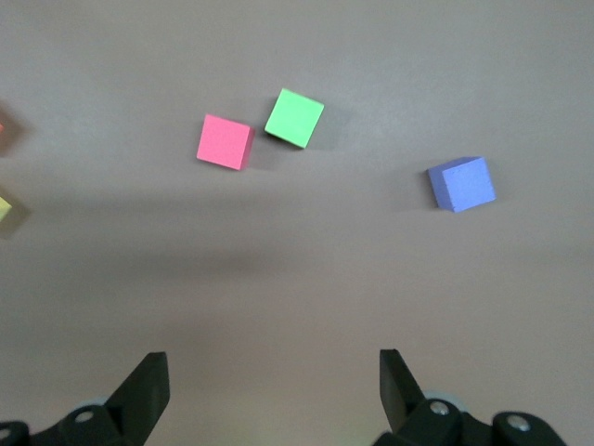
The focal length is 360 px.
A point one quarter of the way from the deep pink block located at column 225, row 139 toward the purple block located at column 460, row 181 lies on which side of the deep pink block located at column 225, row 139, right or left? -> right
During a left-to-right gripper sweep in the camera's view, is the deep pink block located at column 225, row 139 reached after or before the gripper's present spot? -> before
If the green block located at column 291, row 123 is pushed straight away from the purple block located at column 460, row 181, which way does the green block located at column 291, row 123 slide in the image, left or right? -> left
